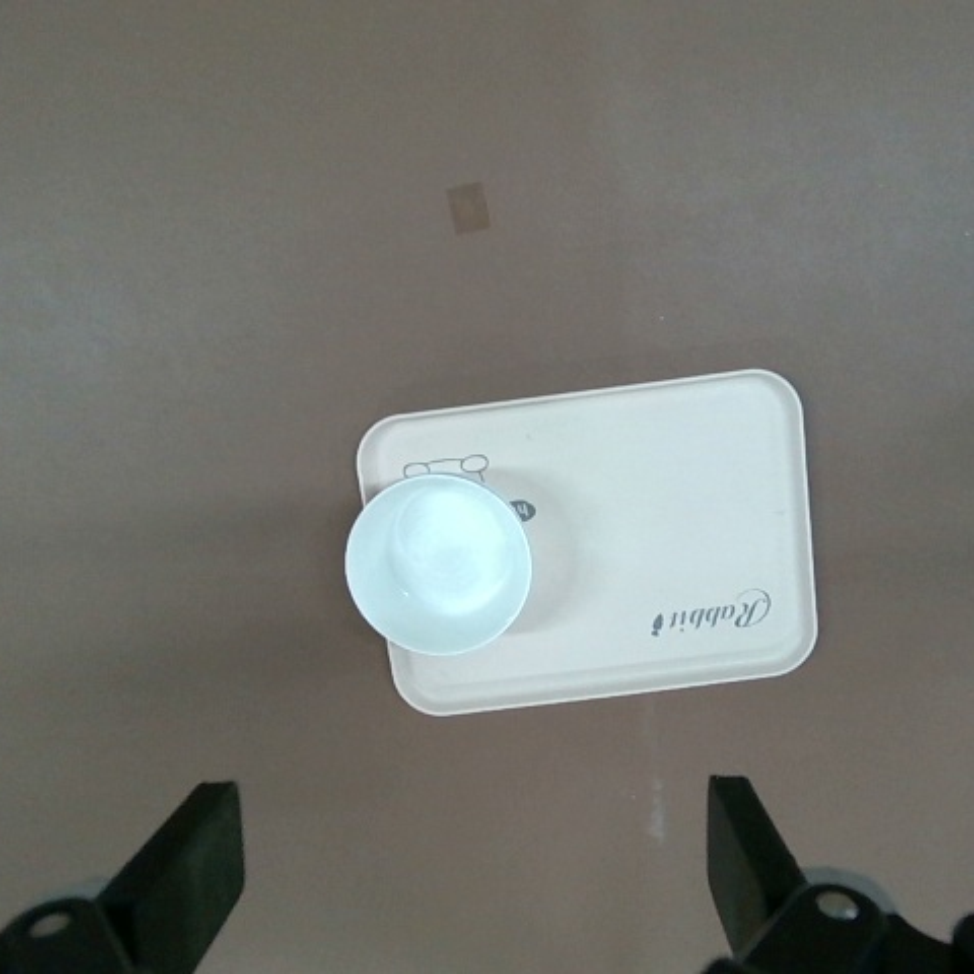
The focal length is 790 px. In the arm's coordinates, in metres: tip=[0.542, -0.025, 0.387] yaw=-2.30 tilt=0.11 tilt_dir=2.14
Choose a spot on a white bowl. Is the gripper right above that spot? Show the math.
White bowl: pixel (437, 548)
Going straight down, the gripper lands at: (529, 476)
Error right in the image ≈ -0.063 m
Error up in the image ≈ -0.047 m
Image right, in the arm's axes = (cos(yaw), sin(yaw)) = (cos(-2.30), sin(-2.30)) = (-0.666, -0.746)
Image up, in the arm's axes = (-sin(yaw), cos(yaw)) = (0.746, -0.666)
Move = error right × image right + error up × image up = -0.063 × (-0.666, -0.746) + (-0.047) × (0.746, -0.666) = (0.007, 0.078) m
Goal = tip + move = (0.542, -0.025) + (0.007, 0.078) = (0.549, 0.053) m
Distance to move = √(0.007² + 0.078²) = 0.078 m
Lined up (within 0.02 m)? 0.078 ≥ 0.02, so no
